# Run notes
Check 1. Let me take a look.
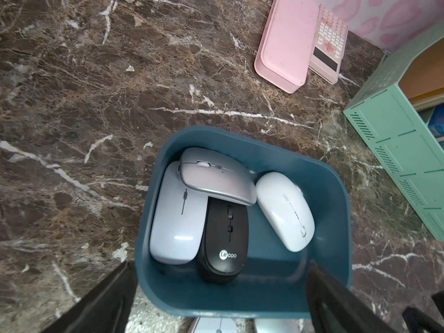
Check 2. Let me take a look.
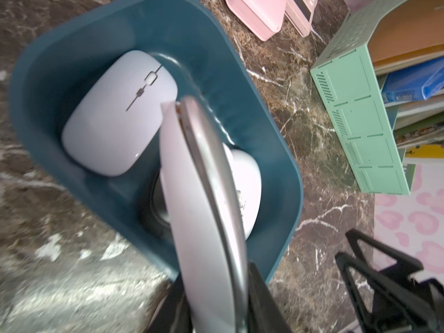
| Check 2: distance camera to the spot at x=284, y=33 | 317 millimeters. |
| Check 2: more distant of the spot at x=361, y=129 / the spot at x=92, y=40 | The spot at x=361, y=129. |
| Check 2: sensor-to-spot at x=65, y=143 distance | 141 millimeters. |
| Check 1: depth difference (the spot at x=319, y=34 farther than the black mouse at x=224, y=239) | 159 millimeters. |
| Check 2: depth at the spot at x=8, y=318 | 131 millimeters. |
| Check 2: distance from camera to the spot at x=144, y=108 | 163 millimeters. |
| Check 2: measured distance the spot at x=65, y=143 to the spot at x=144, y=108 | 63 millimeters. |
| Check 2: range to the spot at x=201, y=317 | 65 millimeters. |
